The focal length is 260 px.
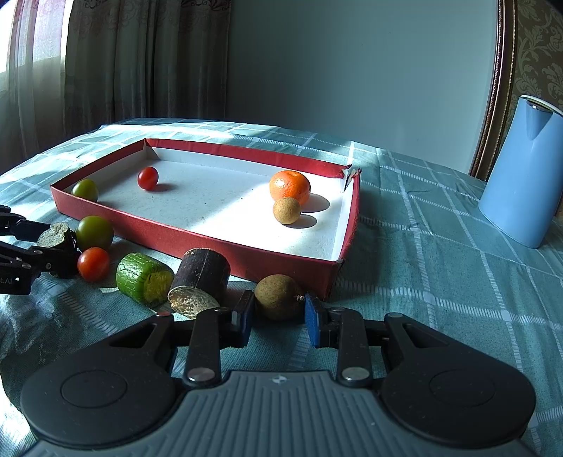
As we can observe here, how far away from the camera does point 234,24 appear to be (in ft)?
3.369

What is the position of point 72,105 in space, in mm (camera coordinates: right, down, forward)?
(-756, -473, 645)

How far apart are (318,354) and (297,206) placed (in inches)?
5.57

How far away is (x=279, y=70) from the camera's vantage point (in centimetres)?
106.3

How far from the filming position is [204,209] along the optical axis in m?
0.262

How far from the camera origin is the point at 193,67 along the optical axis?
104.3 cm

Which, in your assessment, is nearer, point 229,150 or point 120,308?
point 120,308

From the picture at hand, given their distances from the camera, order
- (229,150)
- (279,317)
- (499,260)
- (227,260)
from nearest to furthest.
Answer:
1. (279,317)
2. (227,260)
3. (499,260)
4. (229,150)

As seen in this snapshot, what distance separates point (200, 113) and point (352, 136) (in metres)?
0.764

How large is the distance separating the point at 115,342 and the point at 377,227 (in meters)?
0.255

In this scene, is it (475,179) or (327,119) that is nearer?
(475,179)

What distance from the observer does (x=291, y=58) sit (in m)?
1.003

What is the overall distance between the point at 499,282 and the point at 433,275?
94 mm

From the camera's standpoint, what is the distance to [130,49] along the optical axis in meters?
0.679

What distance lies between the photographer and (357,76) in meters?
0.911

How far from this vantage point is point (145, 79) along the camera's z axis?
2.745 ft

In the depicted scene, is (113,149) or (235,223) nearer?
(235,223)

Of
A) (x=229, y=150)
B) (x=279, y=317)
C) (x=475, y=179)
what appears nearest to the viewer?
(x=279, y=317)

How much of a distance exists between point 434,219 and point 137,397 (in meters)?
0.350

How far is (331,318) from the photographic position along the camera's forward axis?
10.0 centimetres

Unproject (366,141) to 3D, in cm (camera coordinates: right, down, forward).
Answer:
(37.0, -39.9, 102.9)

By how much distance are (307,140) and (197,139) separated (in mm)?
228

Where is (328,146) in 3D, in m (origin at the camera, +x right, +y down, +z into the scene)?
(0.101, -0.183, 0.515)
